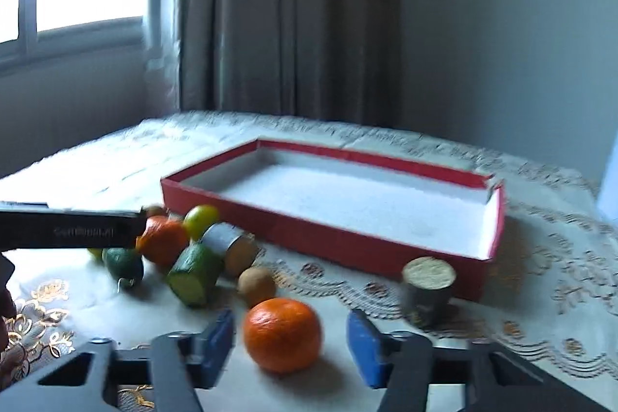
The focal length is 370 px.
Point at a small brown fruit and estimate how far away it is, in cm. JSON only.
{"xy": [257, 283], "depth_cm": 23.5}
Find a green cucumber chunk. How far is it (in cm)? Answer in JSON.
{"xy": [196, 273], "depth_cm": 23.1}
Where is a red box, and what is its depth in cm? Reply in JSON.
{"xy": [328, 232], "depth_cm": 27.1}
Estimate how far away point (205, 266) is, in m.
0.24
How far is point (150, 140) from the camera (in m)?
0.63
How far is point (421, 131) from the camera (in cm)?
129.6
